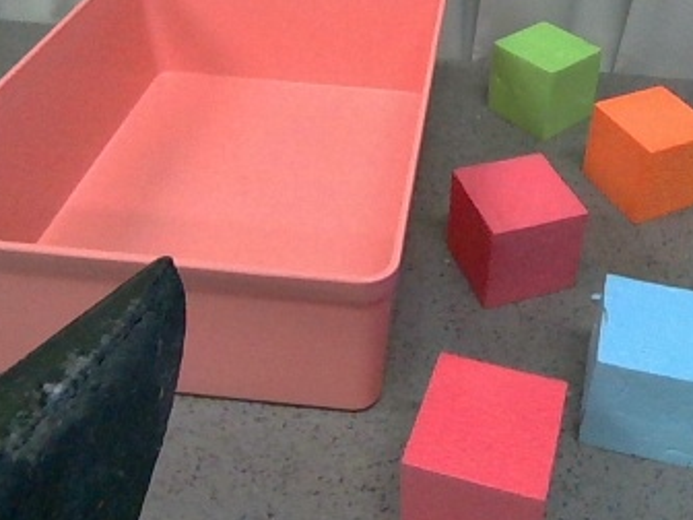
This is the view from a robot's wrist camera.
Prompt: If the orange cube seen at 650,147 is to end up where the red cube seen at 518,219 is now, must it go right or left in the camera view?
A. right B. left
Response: B. left

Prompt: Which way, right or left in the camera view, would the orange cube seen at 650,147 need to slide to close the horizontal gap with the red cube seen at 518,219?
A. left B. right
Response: A. left

